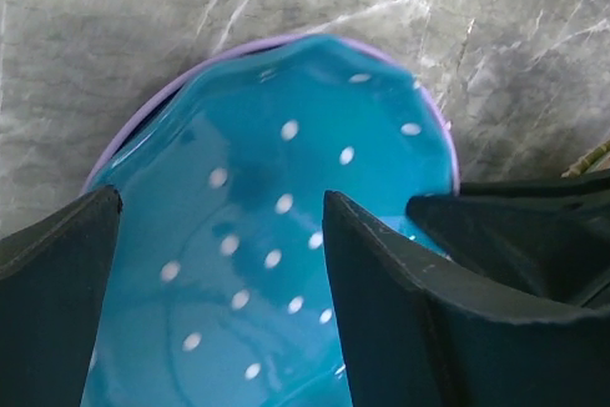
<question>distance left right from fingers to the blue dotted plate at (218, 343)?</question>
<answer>3 millimetres to the left</answer>
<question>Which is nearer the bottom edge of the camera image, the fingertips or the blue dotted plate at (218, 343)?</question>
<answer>the blue dotted plate at (218, 343)</answer>
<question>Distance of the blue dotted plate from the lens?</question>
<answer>roughly 215 millimetres</answer>
